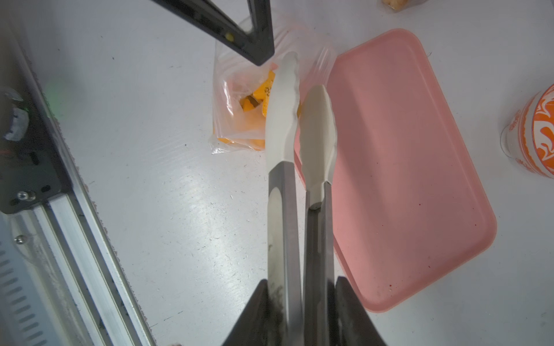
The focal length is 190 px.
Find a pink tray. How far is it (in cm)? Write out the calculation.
Pixel: (414, 220)
Edge pixels: (339, 56), (435, 280)
Span in pixels = sqrt((435 - 339)**2 + (280 - 56)**2) = 244 px
Real span ~ 31.9 cm
Distance = focal length * real span / span in pixels = 190 * 31.9 / 244 = 24.8 cm
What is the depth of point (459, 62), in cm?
28.9
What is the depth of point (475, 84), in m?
0.290
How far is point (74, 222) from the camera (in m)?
0.239
